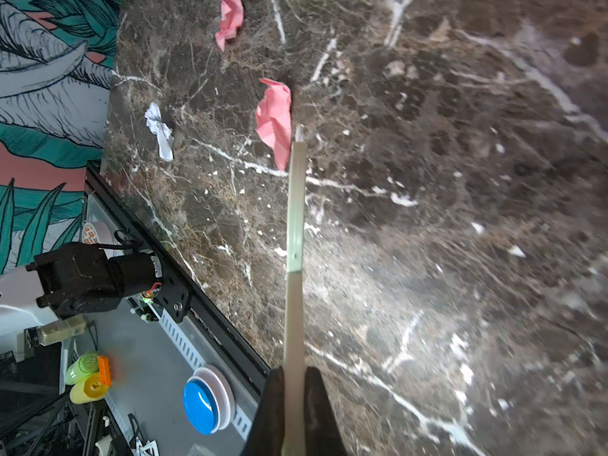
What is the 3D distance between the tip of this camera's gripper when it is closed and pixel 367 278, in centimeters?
17.1

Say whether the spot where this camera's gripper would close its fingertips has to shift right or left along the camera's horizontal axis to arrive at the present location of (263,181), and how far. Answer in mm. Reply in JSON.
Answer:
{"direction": "left", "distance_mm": 42}

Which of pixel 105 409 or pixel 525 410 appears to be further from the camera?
pixel 105 409

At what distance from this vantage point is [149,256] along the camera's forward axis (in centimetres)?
41.3

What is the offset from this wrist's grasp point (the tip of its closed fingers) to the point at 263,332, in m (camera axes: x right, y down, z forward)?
(-0.047, 0.073, 0.232)

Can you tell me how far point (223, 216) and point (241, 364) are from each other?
195 millimetres

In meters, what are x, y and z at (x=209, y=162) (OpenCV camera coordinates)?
(-0.131, -0.084, 0.349)

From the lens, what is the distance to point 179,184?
388 mm

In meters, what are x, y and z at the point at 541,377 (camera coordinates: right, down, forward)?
(0.170, 0.101, 0.190)

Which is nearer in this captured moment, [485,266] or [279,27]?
[485,266]

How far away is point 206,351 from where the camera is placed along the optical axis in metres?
0.381

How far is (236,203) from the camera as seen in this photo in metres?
0.329

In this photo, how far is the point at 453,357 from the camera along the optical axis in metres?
0.217

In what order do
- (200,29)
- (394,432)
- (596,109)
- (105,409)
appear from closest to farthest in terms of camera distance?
(596,109) < (394,432) < (200,29) < (105,409)

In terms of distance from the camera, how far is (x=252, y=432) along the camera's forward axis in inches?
2.54

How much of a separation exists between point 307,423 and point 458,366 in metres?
0.204

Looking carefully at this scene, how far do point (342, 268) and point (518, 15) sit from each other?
0.707ft

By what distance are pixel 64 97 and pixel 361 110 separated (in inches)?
22.64

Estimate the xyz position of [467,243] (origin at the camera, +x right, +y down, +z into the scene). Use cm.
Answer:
(12.7, 1.2, 20.7)

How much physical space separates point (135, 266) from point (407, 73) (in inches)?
16.66

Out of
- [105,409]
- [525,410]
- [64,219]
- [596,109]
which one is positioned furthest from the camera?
[105,409]

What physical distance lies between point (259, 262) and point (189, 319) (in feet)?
0.595

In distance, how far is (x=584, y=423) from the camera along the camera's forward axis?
0.591 ft

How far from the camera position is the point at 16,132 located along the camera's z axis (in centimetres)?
44.3

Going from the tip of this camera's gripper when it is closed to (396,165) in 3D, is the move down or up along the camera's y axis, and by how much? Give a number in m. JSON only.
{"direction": "up", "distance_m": 0.104}

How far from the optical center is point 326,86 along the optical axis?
10.07 inches

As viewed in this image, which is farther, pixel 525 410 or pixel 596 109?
pixel 525 410
